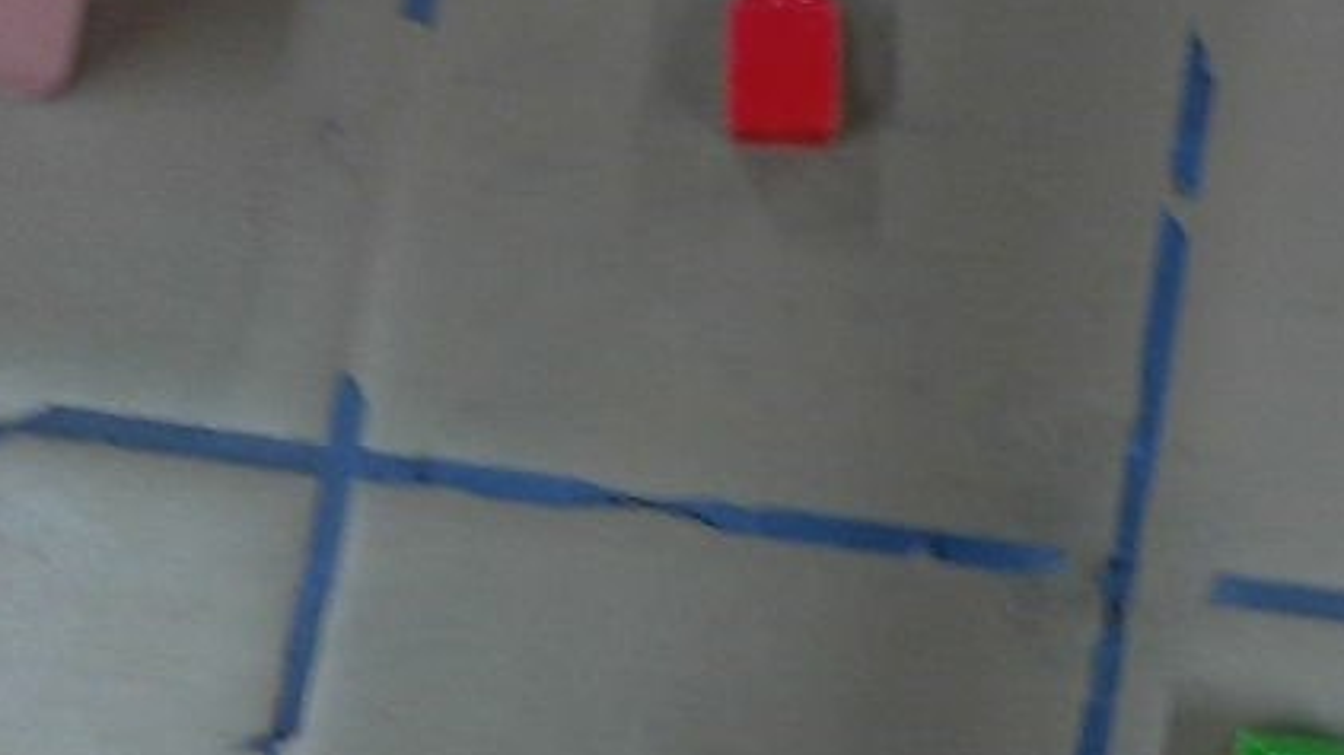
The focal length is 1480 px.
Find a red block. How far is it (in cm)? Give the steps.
Position in the image: (785, 68)
Endpoints: (730, 43), (842, 43)
Size in pixels = 842 - 730 = 112 px
Physical size ≈ 3.1 cm
Distance = focal length * physical size / size in pixels = 1480 * 3.1 / 112 = 41.0 cm
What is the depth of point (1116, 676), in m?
0.453
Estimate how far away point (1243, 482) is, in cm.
45.6
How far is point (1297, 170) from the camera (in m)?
0.457
